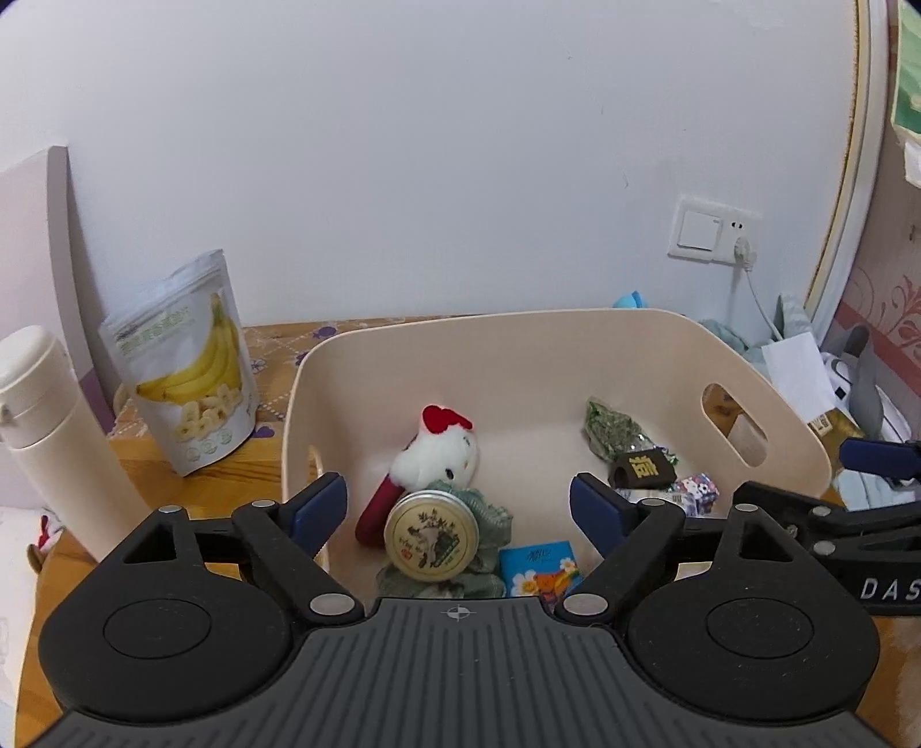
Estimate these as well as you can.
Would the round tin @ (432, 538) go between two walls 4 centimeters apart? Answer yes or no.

no

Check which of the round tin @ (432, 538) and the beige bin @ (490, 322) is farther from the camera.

the beige bin

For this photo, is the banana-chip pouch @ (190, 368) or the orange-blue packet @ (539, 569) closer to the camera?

the orange-blue packet

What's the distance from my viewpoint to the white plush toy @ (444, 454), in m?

0.275 meters

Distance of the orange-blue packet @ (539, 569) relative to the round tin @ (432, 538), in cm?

6.7 centimeters

